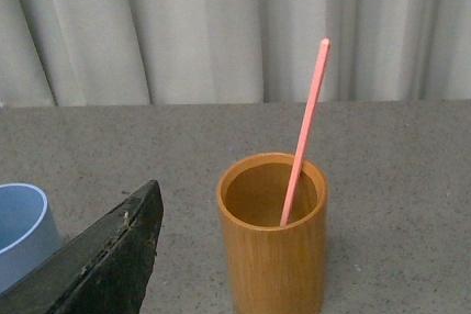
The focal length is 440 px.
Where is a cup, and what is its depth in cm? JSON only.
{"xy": [273, 261], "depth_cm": 29.9}
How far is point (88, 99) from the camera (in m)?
0.644
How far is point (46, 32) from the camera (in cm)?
60.1
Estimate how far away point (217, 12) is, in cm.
57.7
